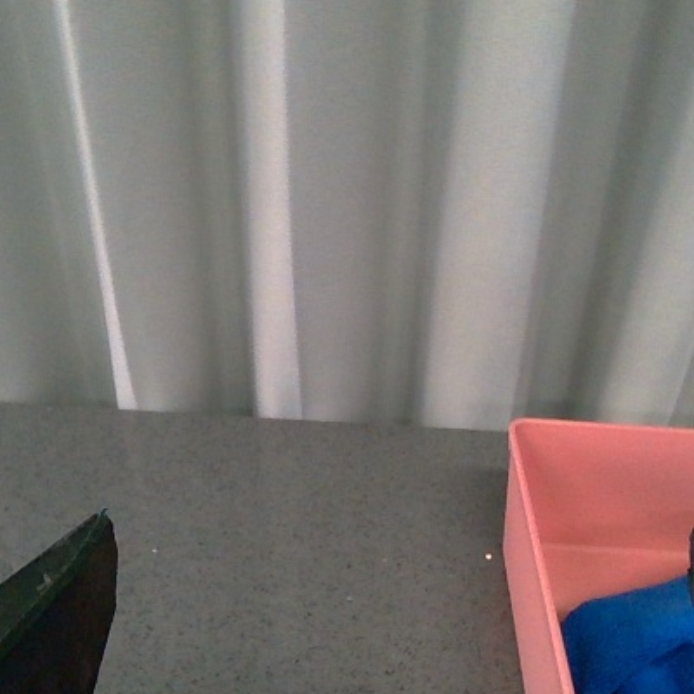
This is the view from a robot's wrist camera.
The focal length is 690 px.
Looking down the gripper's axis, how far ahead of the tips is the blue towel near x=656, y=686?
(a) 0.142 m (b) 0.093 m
(a)
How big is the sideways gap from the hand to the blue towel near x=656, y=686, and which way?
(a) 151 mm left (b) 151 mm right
(b)
